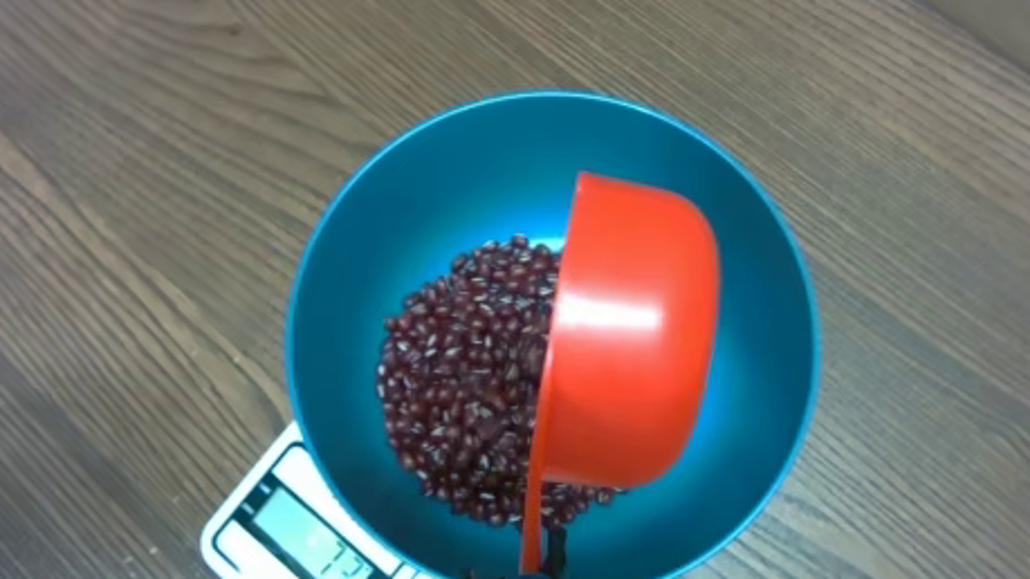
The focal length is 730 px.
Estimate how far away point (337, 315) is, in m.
0.26
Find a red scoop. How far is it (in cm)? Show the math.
Pixel: (627, 326)
Edges: (544, 370), (704, 393)
Size in pixels = √((704 - 544)² + (393 - 370)²) = 162 px
Physical size ≈ 3.0 cm
Depth = focal length · physical size / size in pixels = 730 · 3.0 / 162 = 13.5 cm
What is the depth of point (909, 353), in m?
0.34
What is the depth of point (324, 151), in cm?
35.5
